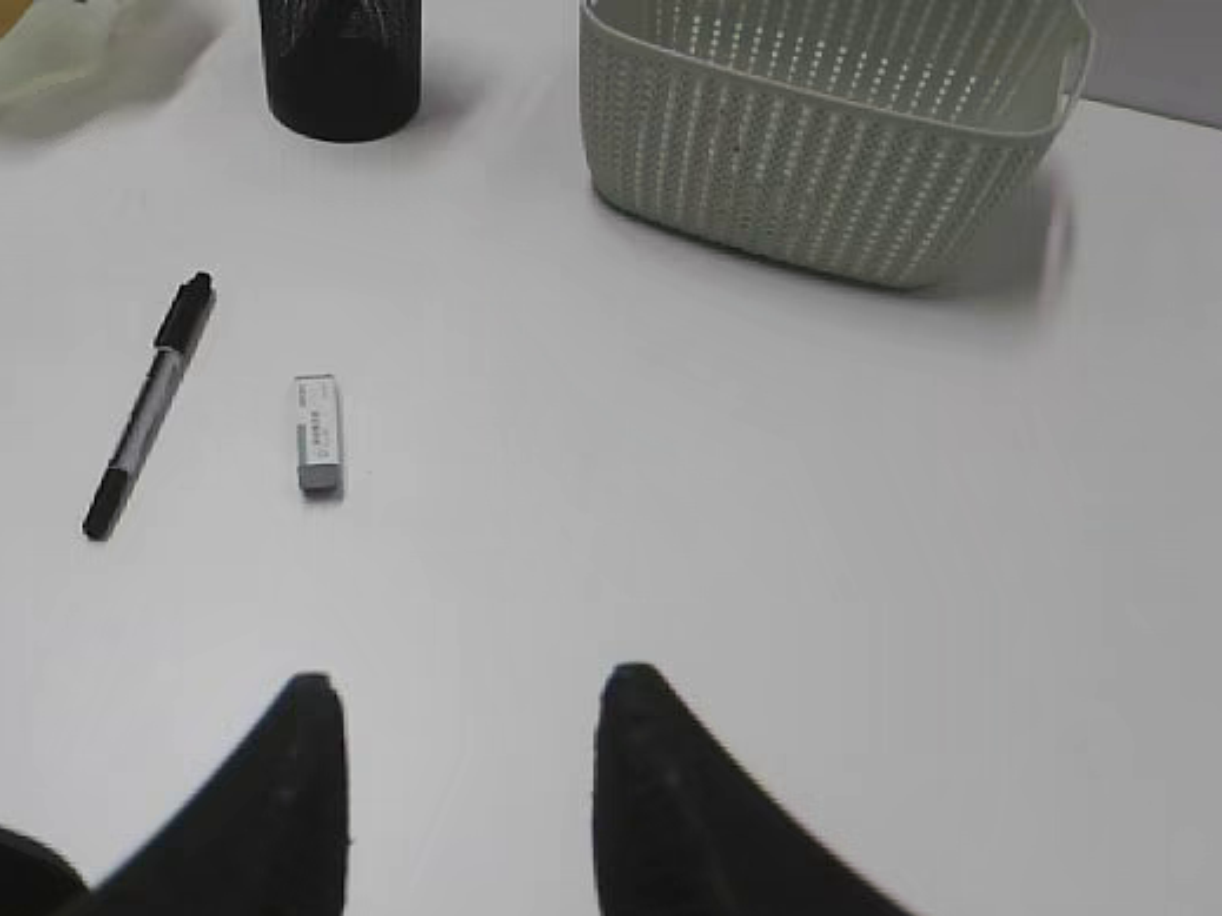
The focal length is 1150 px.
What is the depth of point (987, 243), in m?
0.524
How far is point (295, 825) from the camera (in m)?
0.089
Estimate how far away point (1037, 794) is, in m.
0.358
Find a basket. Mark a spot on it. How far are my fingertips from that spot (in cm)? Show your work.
Where the fingertips would meet: at (478, 764), depth ≈ 12.1 cm
Basket: at (827, 121), depth ≈ 44.2 cm
Forward = object depth - fingertip depth = 44.2 - 12.1 = 32.1 cm
Right of the fingertips ≈ 13.0 cm
Down from the fingertips ≈ -17.8 cm
Distance = sqrt(forward^2 + right^2 + down^2) = sqrt(32.1^2 + 13.0^2 + (-17.8)^2) = 38.9 cm
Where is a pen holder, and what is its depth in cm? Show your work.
Location: (340, 57)
Edge pixels: (264, 71), (420, 71)
Span in the image = 420 - 264 = 156 px
True span ≈ 7.3 cm
Depth = focal length * true span / span in the image = 1150 * 7.3 / 156 = 53.8 cm
